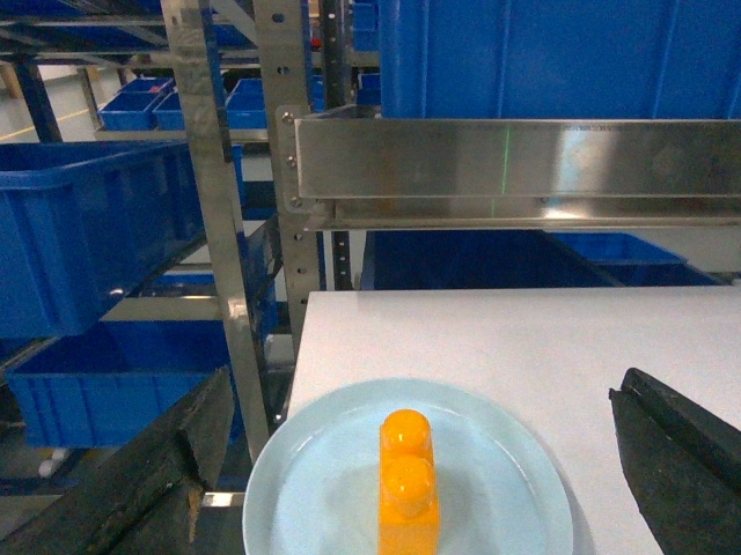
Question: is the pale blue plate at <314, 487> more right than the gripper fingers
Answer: No

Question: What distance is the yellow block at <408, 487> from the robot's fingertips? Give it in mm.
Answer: 146mm

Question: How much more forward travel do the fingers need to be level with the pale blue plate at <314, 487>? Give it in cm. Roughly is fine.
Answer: 11cm

